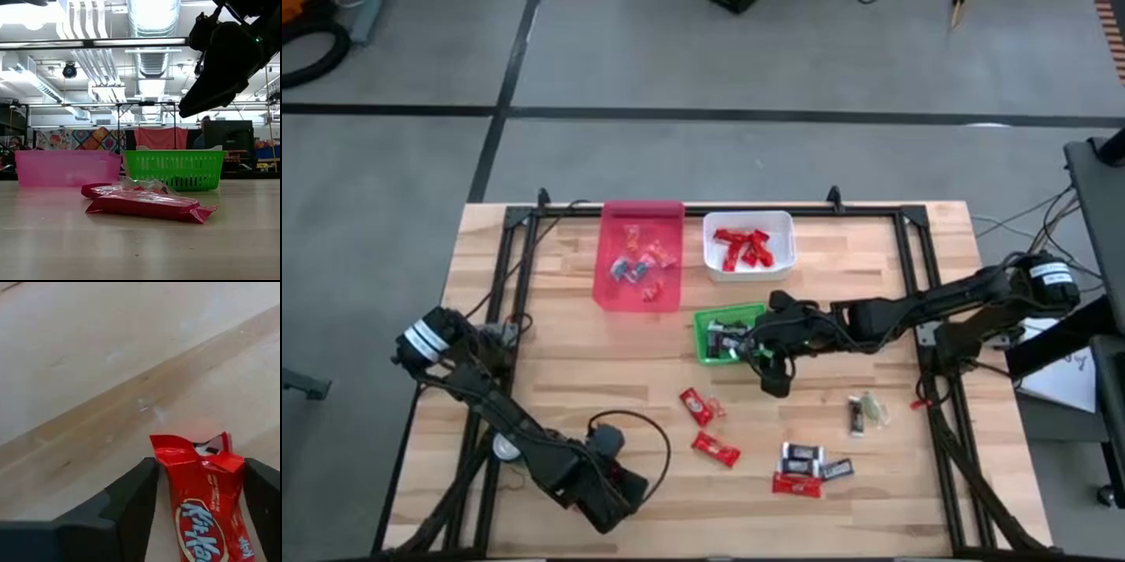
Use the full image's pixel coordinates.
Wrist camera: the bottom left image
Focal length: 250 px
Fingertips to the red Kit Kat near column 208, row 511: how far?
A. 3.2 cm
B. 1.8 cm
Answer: B
